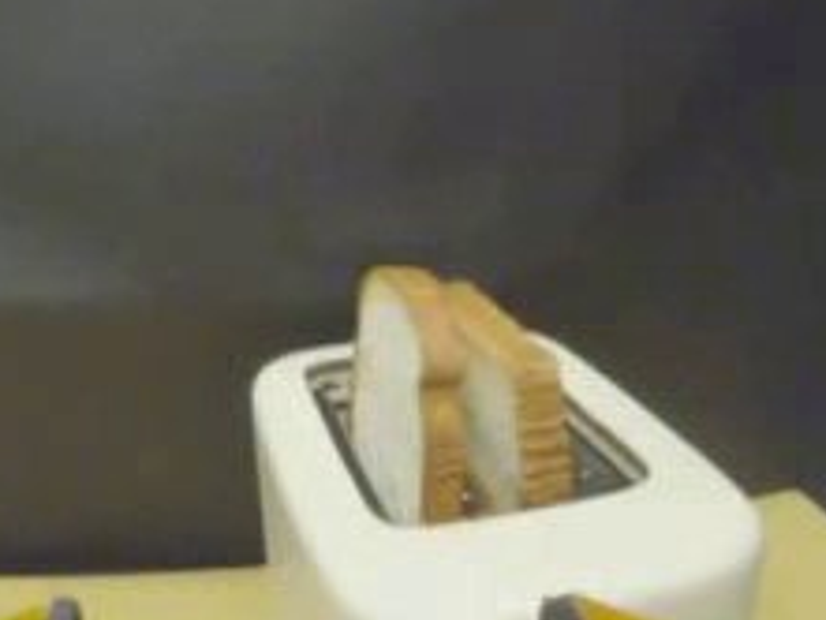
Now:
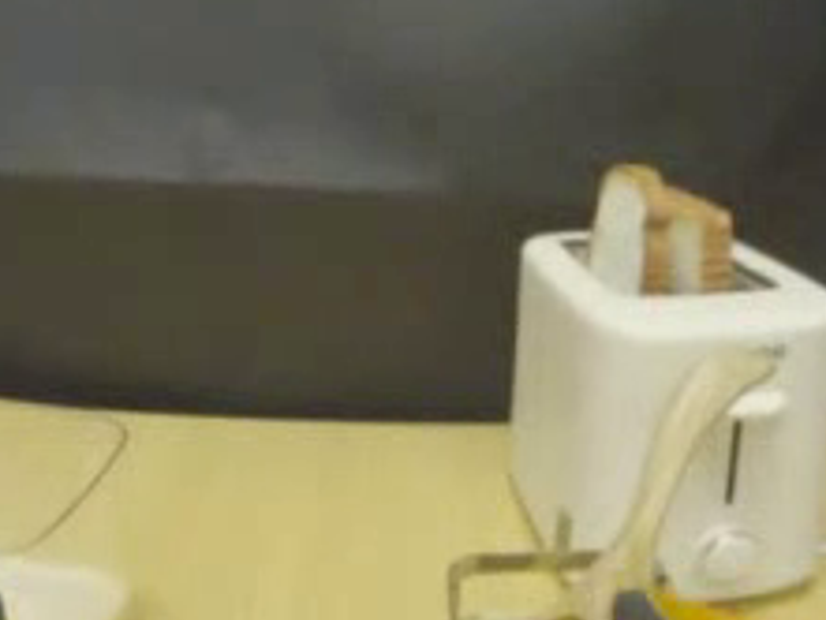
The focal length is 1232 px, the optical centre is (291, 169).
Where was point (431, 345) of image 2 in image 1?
[166, 485]
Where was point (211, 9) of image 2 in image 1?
out of view
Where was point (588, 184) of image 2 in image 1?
[343, 288]
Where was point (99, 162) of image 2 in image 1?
out of view
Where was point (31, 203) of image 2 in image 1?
out of view
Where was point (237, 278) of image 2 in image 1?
out of view
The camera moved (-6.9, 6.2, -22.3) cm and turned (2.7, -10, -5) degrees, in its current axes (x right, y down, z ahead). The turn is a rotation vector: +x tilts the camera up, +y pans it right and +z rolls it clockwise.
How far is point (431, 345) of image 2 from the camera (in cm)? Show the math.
Match in image 1: (166, 485)
Lens distortion: too large to triangulate
Depth by eye: about 75.9 cm
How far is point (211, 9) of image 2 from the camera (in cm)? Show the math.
Match in image 1: out of view, so can't triangulate
Depth by eye: about 75.0 cm
